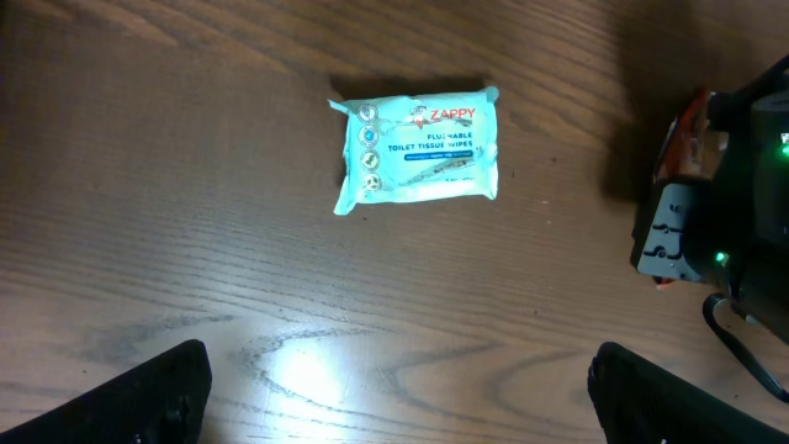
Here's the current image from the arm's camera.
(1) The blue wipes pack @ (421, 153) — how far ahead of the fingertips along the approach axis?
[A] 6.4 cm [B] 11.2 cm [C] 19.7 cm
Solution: C
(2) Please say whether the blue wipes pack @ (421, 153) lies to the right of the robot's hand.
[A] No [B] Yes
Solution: B
